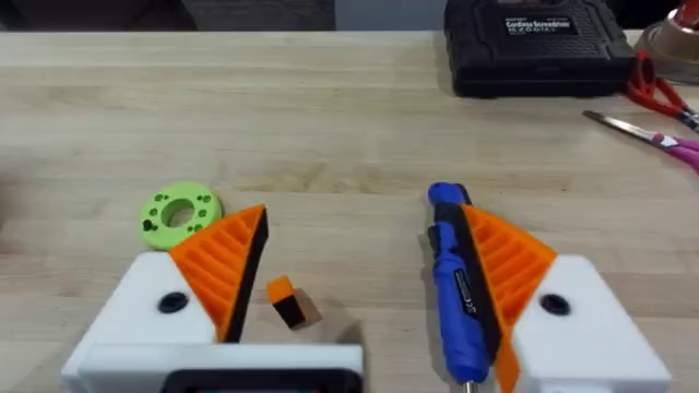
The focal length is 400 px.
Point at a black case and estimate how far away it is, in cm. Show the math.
Position in the image: (547, 48)
Opposite edges: (448, 48), (631, 48)
Size in pixels = 631 − 448 = 183 px
True size ≈ 22.7 cm
Distance from the camera = focal length × true size / size in pixels = 400 × 22.7 / 183 = 49.6 cm
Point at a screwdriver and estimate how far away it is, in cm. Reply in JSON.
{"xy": [466, 359], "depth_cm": 33.8}
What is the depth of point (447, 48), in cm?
60.7
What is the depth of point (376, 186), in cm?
48.2
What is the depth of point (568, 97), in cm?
54.5
